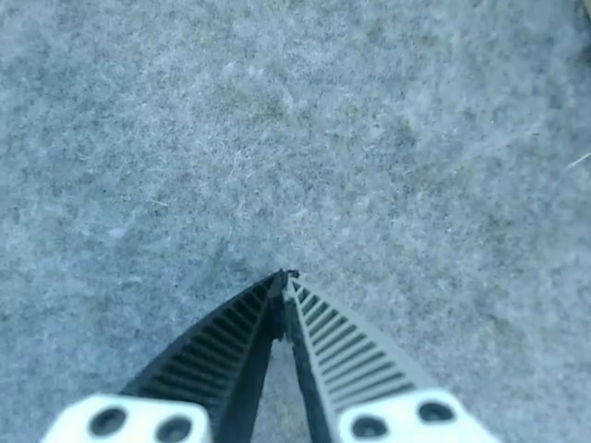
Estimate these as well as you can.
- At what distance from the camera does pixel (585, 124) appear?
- About 5.1 in.
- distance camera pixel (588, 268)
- I'd say 5.0 in.
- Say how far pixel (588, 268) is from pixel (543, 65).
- Straight line: 2.6 in.
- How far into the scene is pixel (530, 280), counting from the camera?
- Depth: 5.0 in.
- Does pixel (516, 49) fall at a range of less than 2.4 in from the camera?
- No
